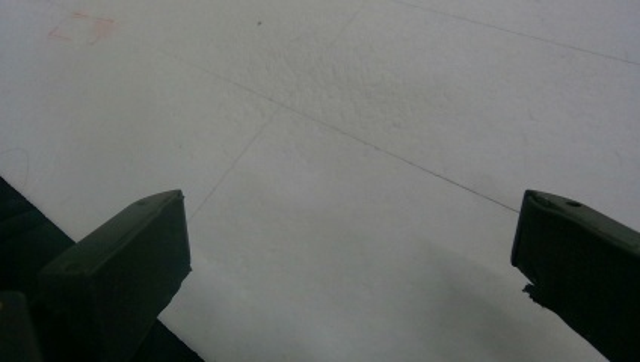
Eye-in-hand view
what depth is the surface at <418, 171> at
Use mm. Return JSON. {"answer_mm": 147}
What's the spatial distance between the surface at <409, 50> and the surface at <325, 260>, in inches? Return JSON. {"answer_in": 4.8}
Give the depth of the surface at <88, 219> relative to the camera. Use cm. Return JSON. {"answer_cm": 16.0}
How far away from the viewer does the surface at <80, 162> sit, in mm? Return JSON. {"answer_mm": 176}
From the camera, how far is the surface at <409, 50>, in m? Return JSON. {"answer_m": 0.177}
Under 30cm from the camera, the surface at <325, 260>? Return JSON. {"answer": true}
